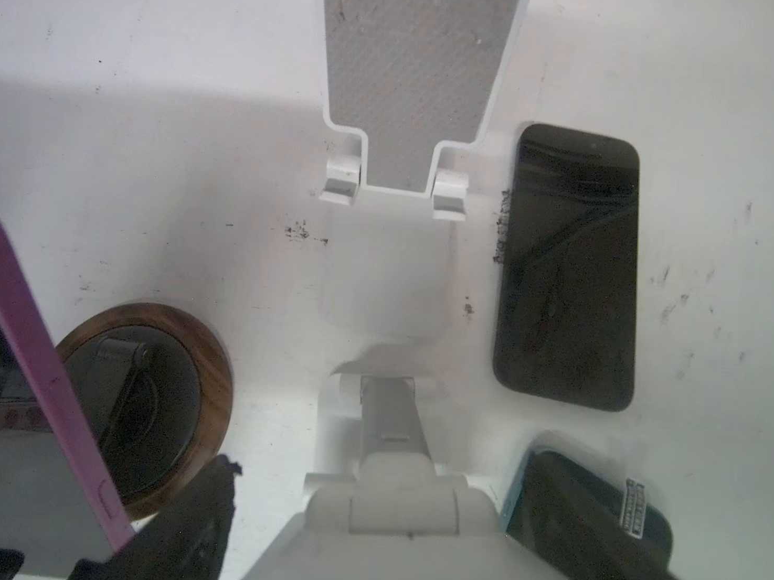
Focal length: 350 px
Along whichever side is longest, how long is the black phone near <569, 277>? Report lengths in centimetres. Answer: About 14.8 cm.
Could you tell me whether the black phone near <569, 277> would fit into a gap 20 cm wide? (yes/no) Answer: Yes.
